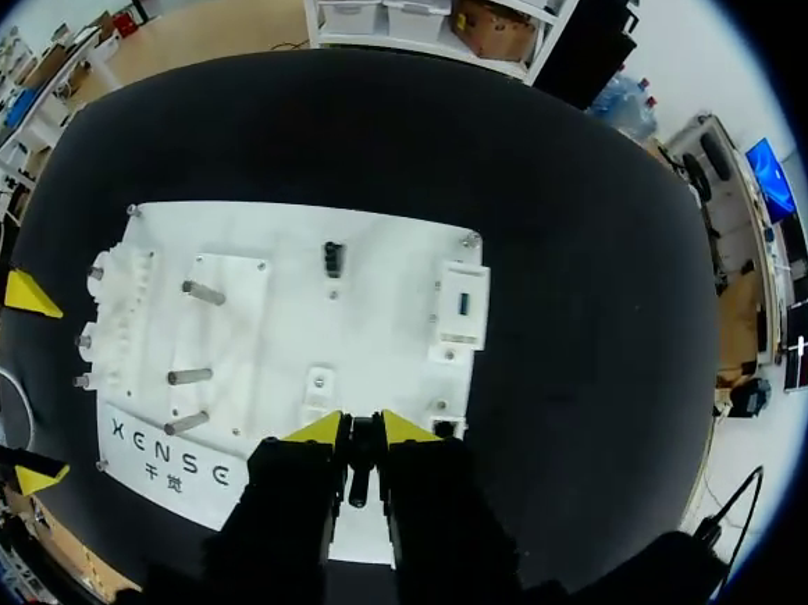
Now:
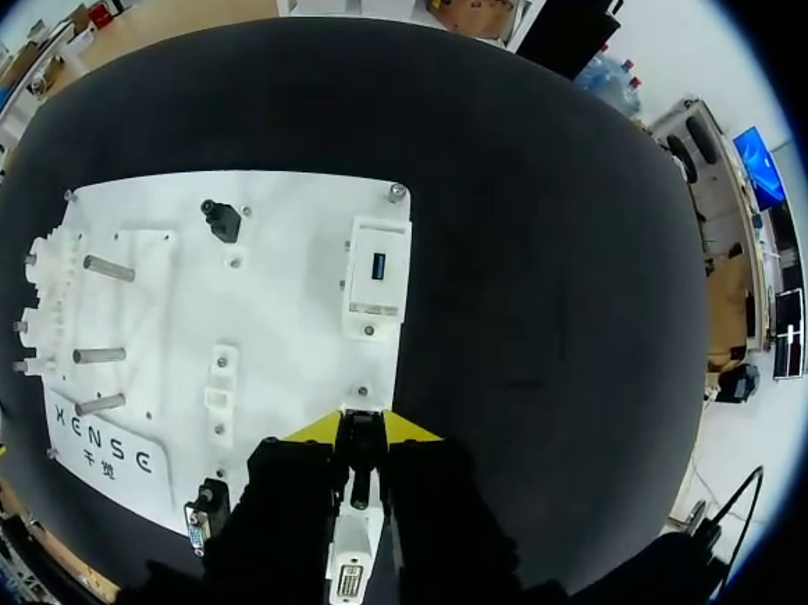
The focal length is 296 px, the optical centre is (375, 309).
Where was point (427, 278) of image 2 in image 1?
[492, 312]
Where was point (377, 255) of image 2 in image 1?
[463, 294]
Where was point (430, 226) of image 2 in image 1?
[494, 267]
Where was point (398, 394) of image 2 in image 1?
[469, 407]
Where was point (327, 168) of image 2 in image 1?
[408, 213]
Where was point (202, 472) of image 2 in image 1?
hidden
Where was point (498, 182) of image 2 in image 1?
[546, 228]
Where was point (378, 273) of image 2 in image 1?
[464, 309]
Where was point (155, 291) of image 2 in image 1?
[247, 315]
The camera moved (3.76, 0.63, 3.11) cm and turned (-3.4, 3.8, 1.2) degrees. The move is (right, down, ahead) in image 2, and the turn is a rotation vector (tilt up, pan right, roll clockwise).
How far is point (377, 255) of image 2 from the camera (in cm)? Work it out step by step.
In image 1: (463, 294)
Lens distortion: small
Without the rotation = (463, 294) rotated by (3.4, -3.8, -1.2) degrees = (442, 275)
Parallax in x = 442 - 377 = 65 px
Pixels from centre = 442 - 375 = 67 px
Depth = (focal length × move right - pixels from centre × move ahead) / parallax = (296 × 3.76 - 67 × 3.11) / 65 = (1112.96 - 208.37) / 65 = 904.59 / 65 = 13.9 cm
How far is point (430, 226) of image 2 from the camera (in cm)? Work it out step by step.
In image 1: (494, 267)
Lens distortion: too large to triangulate
Depth ≈ 16.6 cm
